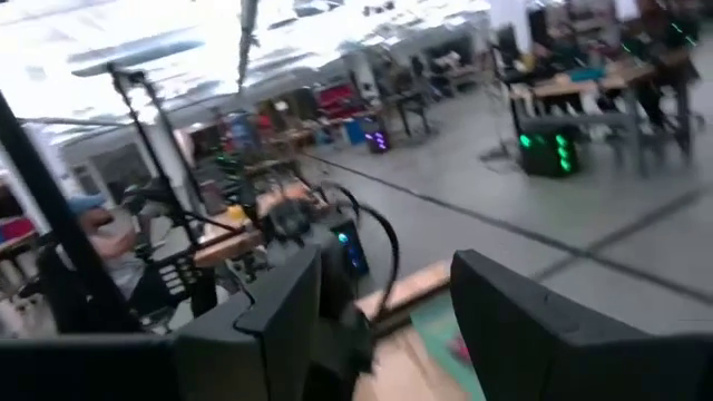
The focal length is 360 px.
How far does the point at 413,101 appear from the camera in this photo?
6.323m

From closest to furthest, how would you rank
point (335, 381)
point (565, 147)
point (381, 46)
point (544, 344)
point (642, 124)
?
point (544, 344), point (335, 381), point (642, 124), point (565, 147), point (381, 46)

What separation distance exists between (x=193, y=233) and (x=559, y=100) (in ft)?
11.491

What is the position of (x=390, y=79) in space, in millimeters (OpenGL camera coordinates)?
(615, 2029, -6207)

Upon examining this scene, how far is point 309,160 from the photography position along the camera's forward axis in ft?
20.989

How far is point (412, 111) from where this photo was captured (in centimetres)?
637.1

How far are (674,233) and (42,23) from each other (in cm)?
570.0

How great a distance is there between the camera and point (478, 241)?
2869mm

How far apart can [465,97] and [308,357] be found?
679.4 centimetres

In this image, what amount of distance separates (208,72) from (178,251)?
4.471 metres

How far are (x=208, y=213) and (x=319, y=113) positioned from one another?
416.2 cm

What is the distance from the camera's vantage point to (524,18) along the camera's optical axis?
4067 mm

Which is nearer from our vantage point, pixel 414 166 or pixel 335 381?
pixel 335 381

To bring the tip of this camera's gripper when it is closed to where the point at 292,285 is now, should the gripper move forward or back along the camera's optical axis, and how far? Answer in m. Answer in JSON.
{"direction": "back", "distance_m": 0.034}

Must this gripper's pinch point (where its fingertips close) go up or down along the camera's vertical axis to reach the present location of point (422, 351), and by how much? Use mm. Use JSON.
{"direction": "down", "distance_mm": 303}

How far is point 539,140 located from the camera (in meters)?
3.480

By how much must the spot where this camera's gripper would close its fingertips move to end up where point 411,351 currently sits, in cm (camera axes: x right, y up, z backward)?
(11.0, -30.8, -65.7)

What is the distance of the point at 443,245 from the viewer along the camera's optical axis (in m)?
2.968

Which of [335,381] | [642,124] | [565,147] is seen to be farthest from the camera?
[565,147]

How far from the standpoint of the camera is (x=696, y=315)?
163.2 cm

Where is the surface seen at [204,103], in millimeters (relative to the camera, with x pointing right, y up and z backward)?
(-2389, 1507, -5731)

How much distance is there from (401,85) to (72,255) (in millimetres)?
6110

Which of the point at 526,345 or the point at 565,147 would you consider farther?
the point at 565,147

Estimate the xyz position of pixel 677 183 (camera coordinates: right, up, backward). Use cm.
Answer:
(244.5, 10.9, -270.9)

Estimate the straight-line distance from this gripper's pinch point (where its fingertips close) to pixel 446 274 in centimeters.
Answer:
92.8

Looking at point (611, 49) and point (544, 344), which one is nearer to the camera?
point (544, 344)

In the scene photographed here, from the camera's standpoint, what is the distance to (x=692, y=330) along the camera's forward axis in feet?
5.160
